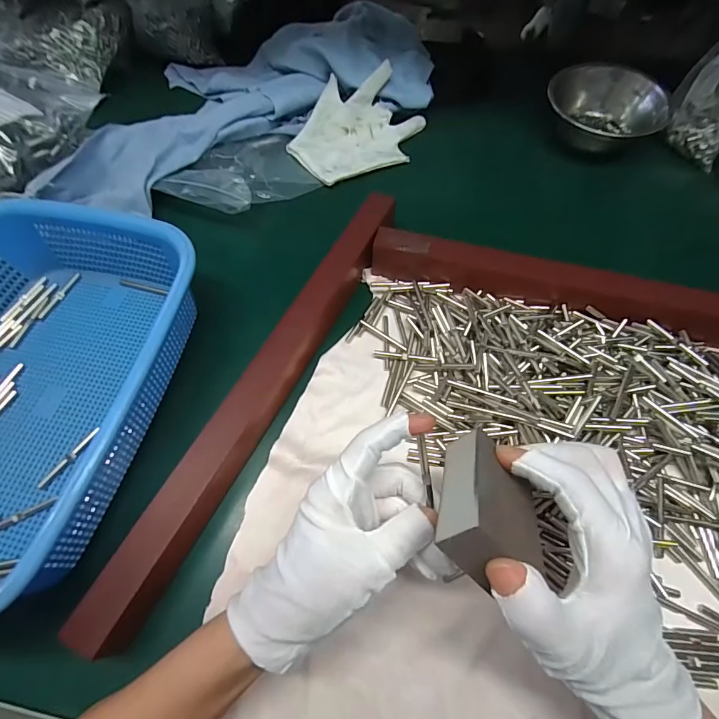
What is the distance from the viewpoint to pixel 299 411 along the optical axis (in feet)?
1.081

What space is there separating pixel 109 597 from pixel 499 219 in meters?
0.460

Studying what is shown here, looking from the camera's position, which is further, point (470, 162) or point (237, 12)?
point (237, 12)

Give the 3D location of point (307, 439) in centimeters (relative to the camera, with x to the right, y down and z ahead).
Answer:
(-4.0, 6.3, 31.8)

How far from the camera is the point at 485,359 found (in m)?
0.326

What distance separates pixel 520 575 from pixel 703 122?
0.535 m

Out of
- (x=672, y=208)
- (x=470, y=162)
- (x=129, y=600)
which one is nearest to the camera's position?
(x=129, y=600)

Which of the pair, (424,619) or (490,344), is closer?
(424,619)

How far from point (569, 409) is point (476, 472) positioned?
0.461 ft

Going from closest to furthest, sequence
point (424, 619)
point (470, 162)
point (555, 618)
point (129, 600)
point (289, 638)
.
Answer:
point (555, 618)
point (289, 638)
point (129, 600)
point (424, 619)
point (470, 162)

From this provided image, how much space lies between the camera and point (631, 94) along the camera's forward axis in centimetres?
45.0

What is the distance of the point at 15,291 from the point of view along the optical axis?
37.2cm

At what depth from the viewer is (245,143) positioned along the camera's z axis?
0.467m

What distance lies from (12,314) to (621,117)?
65.9 cm

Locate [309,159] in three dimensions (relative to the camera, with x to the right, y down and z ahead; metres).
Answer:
(-0.056, -0.224, 0.458)

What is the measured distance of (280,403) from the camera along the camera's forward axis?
1.082ft

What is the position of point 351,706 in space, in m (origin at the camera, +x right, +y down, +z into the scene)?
(-0.005, 0.205, 0.241)

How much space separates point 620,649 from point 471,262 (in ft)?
0.918

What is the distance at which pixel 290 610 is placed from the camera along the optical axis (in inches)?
7.84

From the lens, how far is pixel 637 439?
0.974 feet

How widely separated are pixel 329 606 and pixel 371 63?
0.530m

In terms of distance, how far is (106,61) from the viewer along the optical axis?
50.8 cm

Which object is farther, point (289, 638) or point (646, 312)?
point (646, 312)
